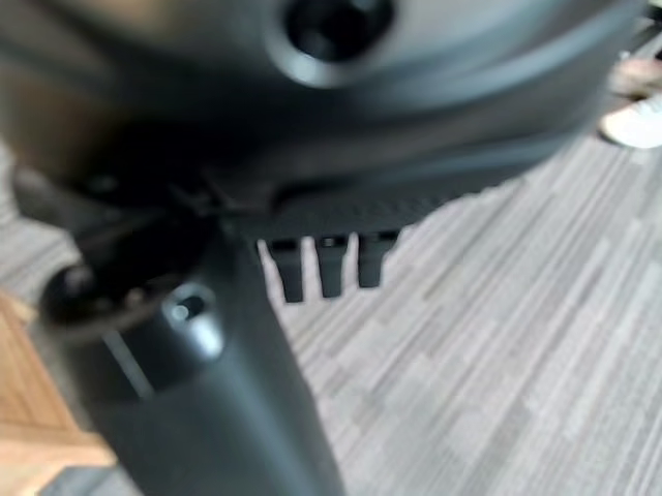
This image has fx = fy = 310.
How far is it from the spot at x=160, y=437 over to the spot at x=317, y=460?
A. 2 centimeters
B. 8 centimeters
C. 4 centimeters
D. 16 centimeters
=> C
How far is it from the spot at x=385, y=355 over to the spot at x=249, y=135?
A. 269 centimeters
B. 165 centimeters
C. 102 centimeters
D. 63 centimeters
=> D
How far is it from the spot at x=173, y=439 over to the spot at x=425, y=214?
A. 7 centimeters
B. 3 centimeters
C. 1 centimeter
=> A
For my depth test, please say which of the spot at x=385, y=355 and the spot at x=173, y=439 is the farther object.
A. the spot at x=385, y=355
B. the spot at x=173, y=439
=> A
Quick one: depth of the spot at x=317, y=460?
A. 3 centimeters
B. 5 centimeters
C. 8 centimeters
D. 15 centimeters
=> C
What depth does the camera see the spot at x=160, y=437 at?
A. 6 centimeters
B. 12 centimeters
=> A
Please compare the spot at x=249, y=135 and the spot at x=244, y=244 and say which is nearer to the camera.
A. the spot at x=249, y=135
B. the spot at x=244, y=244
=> A
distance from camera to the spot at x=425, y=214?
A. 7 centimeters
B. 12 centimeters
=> A
